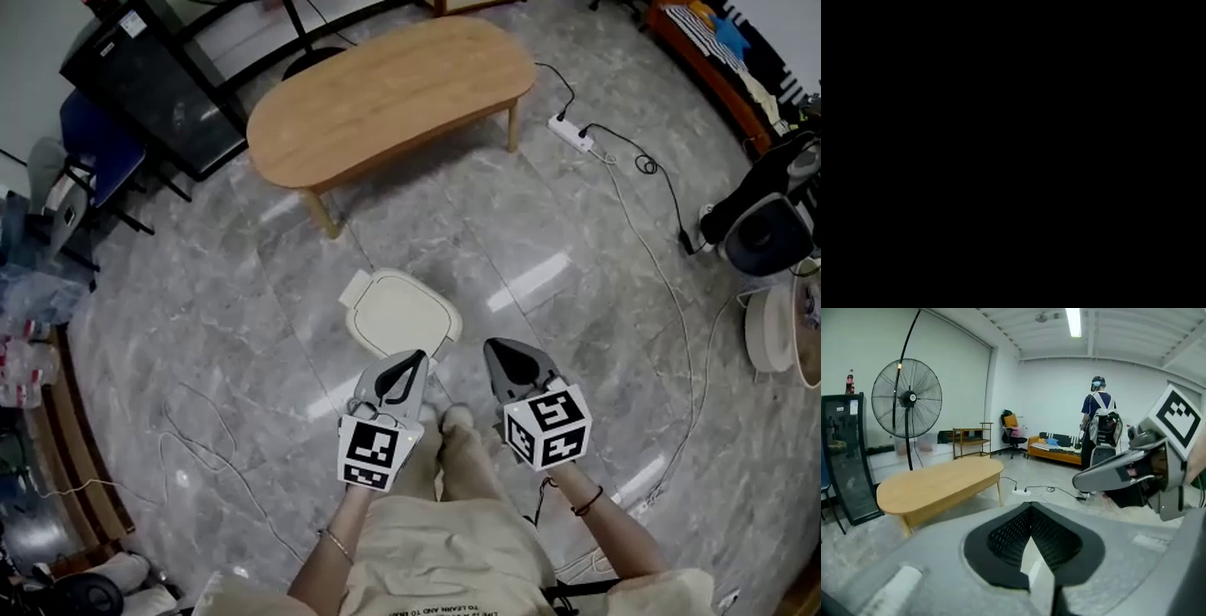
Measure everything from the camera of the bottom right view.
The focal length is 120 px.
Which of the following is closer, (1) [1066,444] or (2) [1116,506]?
(2) [1116,506]

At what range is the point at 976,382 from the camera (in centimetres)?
205.7

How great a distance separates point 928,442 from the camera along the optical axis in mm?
1429

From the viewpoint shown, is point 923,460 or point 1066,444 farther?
point 1066,444

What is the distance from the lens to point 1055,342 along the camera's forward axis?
176.2cm

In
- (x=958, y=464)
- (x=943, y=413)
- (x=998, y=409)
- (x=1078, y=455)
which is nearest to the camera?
(x=958, y=464)

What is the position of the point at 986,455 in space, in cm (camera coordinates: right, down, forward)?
(-55.7, -13.7, 240.5)

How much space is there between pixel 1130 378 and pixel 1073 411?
1.718 m

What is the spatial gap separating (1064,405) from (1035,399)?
0.819m

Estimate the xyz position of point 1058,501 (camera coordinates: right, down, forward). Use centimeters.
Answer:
(52.3, 48.6, 131.9)

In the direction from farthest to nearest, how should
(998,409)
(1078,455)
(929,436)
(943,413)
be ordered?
1. (998,409)
2. (1078,455)
3. (943,413)
4. (929,436)

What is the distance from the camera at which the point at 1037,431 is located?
9.880ft

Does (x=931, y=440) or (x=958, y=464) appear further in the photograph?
(x=931, y=440)

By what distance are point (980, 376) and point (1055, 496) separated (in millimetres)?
2668

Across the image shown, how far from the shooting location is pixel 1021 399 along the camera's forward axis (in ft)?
9.775

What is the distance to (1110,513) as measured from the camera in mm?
1015

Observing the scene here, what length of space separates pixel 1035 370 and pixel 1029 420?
4.769 ft

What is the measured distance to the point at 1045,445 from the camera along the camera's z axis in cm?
255.2

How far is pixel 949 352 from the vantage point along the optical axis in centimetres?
137.3

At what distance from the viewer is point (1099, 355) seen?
1554 millimetres

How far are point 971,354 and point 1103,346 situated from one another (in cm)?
292.9

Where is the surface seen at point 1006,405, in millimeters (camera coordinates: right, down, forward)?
(-208, -1444, 2801)

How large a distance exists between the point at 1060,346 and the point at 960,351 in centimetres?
233.0
